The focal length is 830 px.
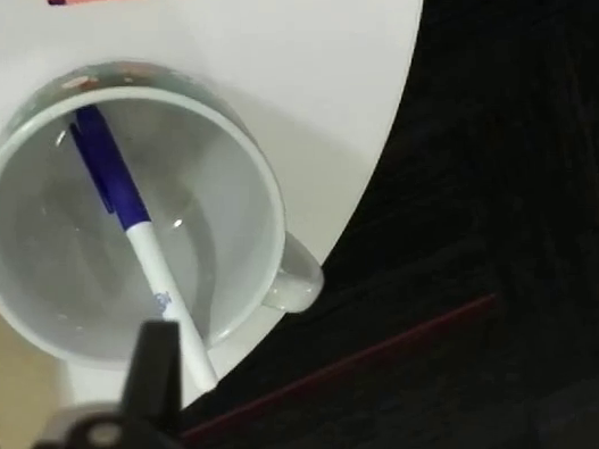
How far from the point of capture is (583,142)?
127.7 cm

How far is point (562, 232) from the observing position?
1.329 metres

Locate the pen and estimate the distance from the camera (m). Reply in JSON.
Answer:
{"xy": [149, 249], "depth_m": 0.339}

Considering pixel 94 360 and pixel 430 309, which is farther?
pixel 430 309

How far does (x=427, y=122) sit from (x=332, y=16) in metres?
0.828

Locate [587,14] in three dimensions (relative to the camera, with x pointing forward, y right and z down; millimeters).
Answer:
(1196, 395, -290)

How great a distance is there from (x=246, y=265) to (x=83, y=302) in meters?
0.074

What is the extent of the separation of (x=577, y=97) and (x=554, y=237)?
22.1cm

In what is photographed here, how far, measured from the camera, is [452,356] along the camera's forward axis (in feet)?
4.509

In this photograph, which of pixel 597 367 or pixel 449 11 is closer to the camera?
pixel 449 11

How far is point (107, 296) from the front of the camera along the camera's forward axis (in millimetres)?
372

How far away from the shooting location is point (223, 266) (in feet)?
1.213

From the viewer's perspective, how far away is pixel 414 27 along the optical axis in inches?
15.86

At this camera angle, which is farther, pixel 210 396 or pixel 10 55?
pixel 210 396

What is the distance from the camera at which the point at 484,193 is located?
1.267 metres

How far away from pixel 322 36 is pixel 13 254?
17.1cm

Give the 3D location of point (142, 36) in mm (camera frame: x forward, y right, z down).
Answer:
(371, -70, -83)

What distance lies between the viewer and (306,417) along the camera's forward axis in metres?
1.352
